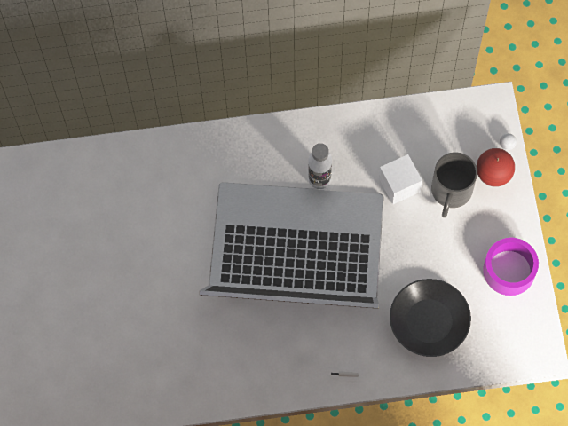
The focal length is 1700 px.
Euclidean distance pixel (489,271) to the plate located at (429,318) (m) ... 0.14
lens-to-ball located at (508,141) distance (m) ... 3.13
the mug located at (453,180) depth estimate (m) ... 3.13
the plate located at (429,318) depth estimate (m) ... 3.04
